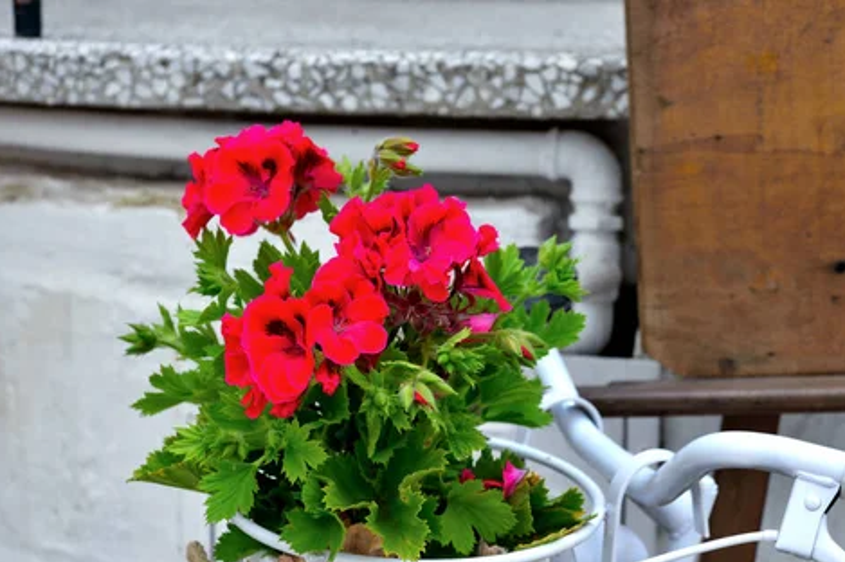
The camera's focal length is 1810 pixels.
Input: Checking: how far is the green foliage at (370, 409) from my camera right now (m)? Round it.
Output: 1.12 m
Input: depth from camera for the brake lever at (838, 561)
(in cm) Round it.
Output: 110 cm
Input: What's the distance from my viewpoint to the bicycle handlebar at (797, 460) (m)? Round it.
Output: 1.13 m
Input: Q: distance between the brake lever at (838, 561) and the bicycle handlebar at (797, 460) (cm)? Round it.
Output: 7 cm
